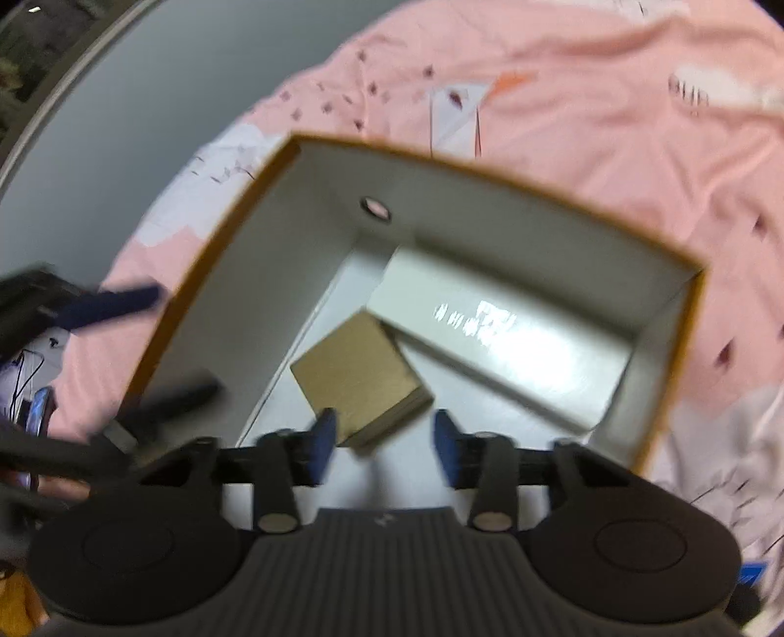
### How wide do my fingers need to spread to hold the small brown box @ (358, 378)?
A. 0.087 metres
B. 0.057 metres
B

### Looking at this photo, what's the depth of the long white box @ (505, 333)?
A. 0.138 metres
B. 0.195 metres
B

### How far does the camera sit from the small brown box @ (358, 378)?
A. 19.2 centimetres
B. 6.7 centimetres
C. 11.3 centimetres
A

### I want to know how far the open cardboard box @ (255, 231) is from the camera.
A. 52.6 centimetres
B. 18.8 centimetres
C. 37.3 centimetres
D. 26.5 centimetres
B

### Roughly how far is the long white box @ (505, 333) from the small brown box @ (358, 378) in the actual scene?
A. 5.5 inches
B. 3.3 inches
B

